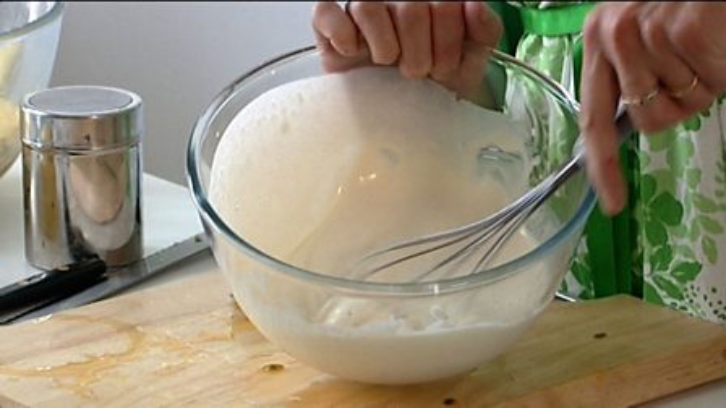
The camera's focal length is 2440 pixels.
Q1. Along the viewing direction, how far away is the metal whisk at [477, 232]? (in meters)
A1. 1.370m

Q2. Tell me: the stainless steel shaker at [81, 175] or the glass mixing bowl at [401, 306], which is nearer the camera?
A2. the glass mixing bowl

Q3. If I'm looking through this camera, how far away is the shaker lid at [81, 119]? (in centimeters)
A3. 157.4cm

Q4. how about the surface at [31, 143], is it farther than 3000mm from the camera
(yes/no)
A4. no

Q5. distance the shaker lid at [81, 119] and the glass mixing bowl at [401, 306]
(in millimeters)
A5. 357mm

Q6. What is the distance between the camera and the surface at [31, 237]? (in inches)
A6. 63.5in

